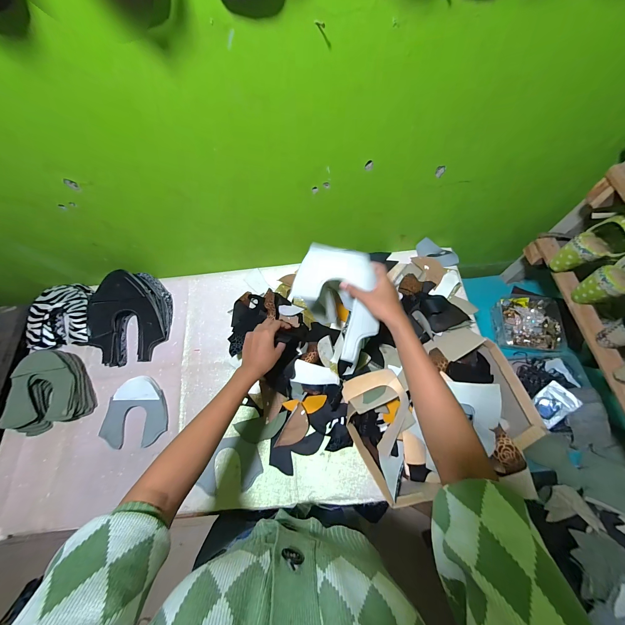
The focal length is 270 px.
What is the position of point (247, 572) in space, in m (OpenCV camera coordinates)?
(-0.058, 0.232, 0.239)

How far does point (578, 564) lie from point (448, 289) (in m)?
0.674

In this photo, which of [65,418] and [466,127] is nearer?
[466,127]

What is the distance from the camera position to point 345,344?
494 millimetres

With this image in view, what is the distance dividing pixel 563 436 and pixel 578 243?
476 millimetres

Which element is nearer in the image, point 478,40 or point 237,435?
point 478,40

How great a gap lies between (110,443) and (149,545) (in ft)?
1.636

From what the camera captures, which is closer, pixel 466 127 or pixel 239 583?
pixel 239 583

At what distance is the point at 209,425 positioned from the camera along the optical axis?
1.290 ft

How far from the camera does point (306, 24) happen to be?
1.083ft

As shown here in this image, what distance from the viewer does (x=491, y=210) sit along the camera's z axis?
0.671 m

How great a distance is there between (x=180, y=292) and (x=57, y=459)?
49.5cm

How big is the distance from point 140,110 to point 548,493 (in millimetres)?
1125

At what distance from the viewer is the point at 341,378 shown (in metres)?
0.603

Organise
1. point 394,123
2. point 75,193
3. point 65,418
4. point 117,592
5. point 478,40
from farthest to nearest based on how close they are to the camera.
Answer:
point 65,418
point 75,193
point 394,123
point 478,40
point 117,592

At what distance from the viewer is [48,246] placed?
697mm

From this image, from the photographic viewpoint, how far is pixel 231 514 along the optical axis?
624mm

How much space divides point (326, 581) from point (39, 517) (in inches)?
30.03

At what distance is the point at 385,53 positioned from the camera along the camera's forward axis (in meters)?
0.362

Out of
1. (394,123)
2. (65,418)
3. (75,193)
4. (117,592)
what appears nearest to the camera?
(117,592)

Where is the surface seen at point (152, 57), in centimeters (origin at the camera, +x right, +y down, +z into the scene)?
(-20.4, -32.7, 34.3)

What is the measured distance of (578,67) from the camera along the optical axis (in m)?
0.405

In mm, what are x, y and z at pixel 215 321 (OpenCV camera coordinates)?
(-273, 26, 751)
